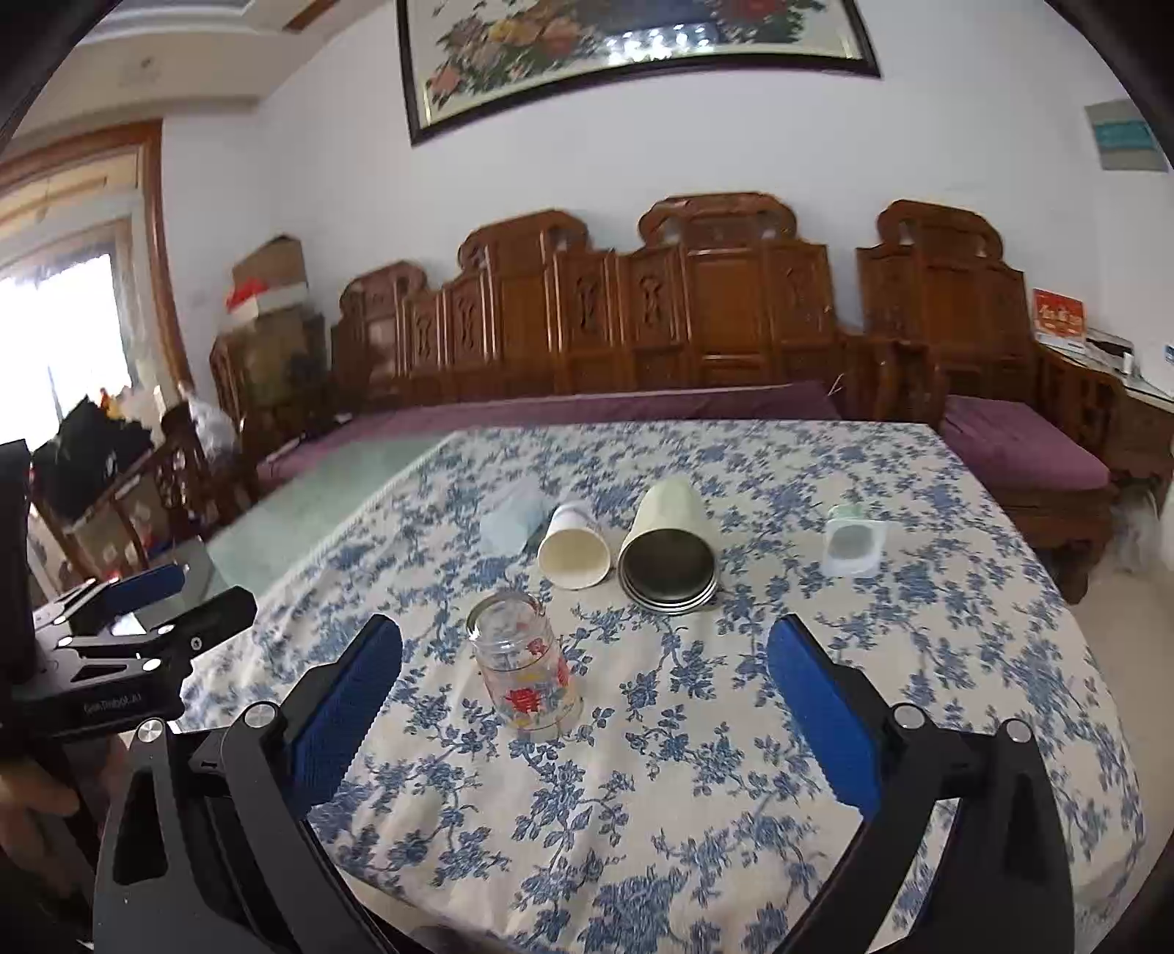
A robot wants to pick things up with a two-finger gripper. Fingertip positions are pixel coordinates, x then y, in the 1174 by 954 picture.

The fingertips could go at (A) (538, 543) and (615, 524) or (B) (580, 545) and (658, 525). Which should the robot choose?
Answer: A

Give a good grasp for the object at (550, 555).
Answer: [[535, 548], [616, 526]]

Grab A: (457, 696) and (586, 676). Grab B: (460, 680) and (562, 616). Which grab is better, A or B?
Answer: B

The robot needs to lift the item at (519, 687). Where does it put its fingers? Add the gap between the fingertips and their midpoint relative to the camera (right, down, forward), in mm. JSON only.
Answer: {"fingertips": [[464, 669], [570, 634]], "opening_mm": 77, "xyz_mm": [-46, 108, 294]}

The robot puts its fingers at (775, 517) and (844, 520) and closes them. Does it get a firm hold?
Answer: No

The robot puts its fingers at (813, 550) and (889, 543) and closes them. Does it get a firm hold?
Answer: Yes

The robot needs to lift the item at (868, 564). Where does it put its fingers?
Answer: [[817, 529], [891, 543]]

